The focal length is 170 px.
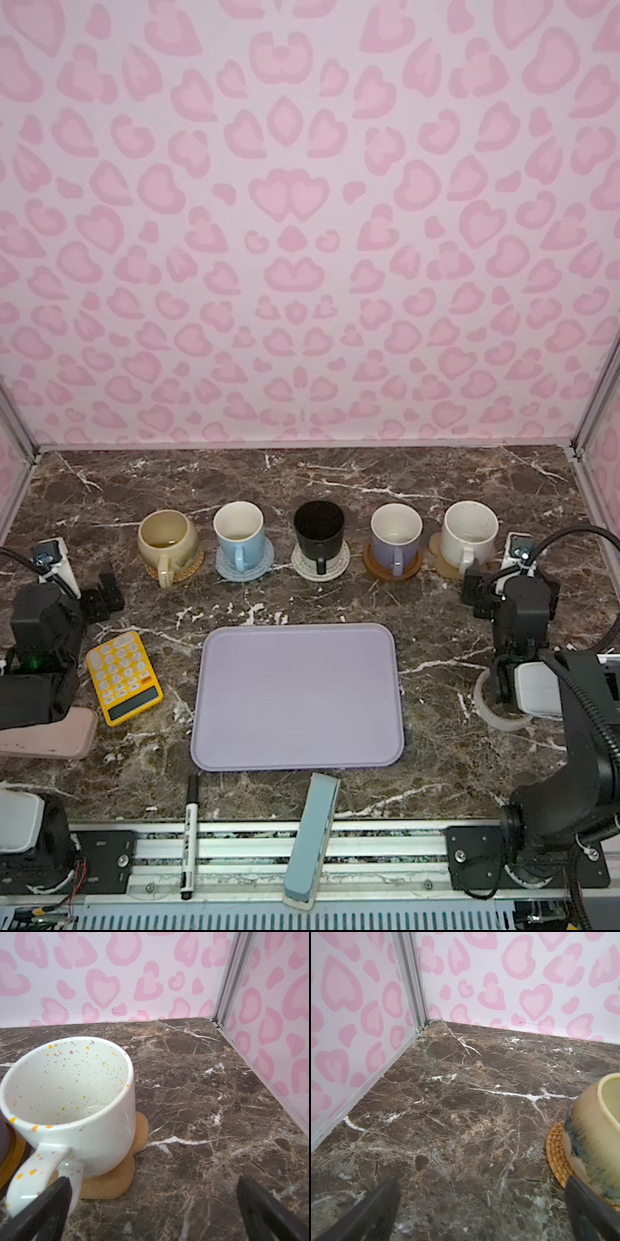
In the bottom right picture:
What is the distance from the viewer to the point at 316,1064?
0.281m

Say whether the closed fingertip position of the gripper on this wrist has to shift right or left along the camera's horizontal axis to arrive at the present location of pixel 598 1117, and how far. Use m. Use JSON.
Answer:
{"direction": "right", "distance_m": 0.095}

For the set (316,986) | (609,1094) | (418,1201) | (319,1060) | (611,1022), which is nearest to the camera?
(609,1094)

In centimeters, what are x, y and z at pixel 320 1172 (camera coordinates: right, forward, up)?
(-15.7, 20.5, -8.8)

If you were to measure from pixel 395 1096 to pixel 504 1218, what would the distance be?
0.697 feet

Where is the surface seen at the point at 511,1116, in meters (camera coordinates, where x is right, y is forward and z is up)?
(0.066, 0.240, -0.040)

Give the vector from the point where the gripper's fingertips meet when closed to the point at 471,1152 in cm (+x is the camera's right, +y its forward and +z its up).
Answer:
(0.0, 11.5, -2.4)

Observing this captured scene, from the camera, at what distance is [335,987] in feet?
0.947

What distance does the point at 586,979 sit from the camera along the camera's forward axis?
33.3 centimetres

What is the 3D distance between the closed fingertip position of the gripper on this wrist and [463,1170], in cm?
10.9

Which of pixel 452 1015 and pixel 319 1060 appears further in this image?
pixel 452 1015

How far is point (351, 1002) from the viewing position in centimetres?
31.6

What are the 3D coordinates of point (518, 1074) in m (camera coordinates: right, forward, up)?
(0.096, 0.301, 0.020)

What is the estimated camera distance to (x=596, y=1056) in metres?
0.325

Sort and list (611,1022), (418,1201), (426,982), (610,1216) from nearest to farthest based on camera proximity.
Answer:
(610,1216) < (418,1201) < (611,1022) < (426,982)

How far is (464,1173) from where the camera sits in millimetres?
193

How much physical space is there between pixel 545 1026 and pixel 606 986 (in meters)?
0.134

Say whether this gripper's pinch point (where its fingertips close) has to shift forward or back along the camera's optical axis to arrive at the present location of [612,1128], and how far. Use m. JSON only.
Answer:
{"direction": "forward", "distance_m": 0.021}

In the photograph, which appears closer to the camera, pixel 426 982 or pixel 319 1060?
pixel 319 1060

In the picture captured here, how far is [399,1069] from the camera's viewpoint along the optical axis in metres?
0.323

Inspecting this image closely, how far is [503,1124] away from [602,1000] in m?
0.346

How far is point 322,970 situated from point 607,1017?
53.1 centimetres

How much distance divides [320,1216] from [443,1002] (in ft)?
1.422

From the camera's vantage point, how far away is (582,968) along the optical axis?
32.4 centimetres

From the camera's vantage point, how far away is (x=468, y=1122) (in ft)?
0.780

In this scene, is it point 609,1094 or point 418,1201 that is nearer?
point 609,1094

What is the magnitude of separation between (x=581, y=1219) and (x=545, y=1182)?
0.116 meters
